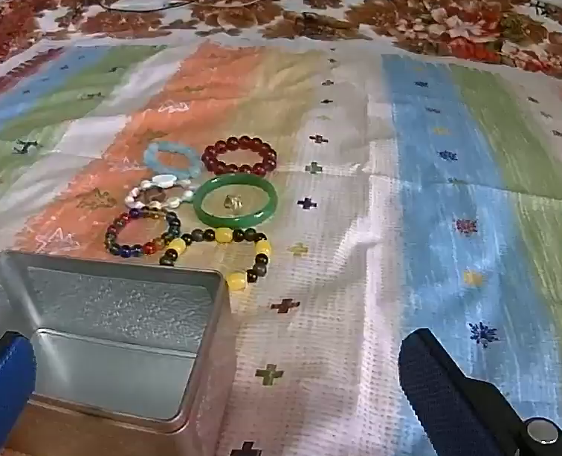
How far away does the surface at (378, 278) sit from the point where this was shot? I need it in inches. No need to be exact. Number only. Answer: 13
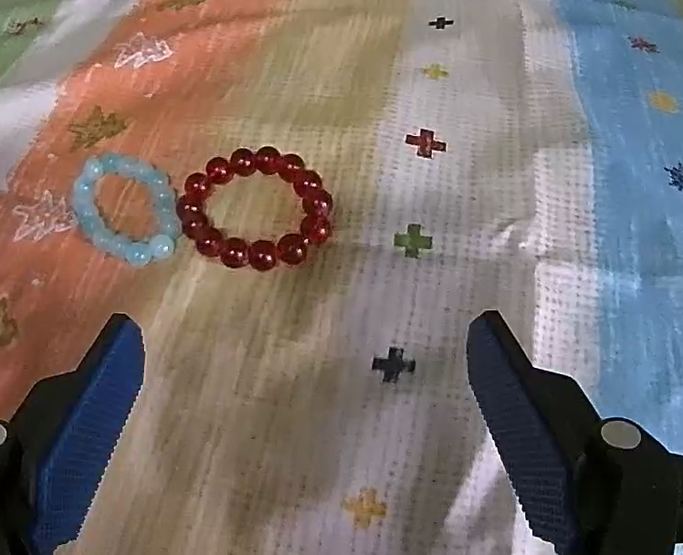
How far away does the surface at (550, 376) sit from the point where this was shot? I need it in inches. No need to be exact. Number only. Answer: 4
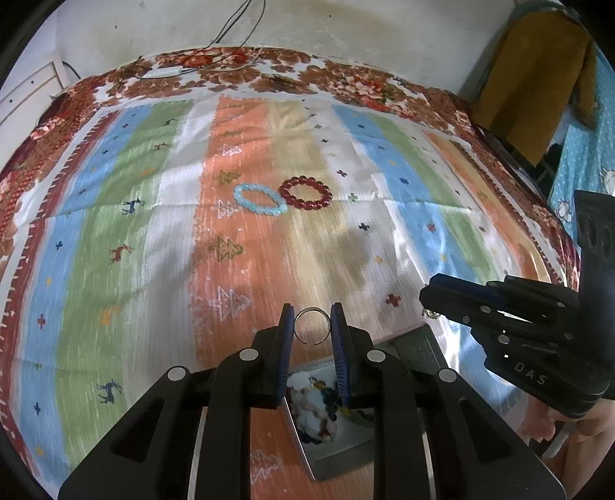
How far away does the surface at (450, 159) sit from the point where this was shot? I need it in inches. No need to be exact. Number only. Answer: 24
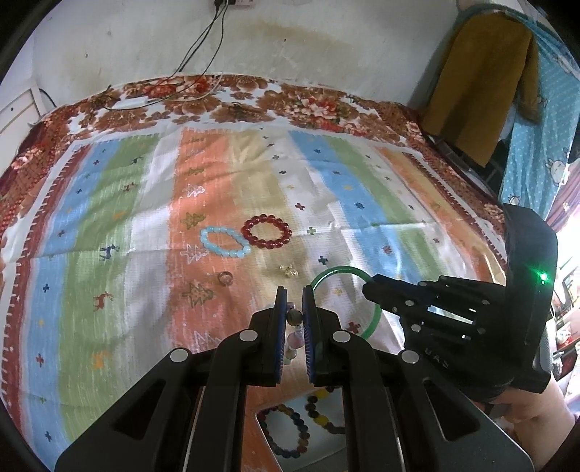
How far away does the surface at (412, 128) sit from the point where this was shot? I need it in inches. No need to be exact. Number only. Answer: 36
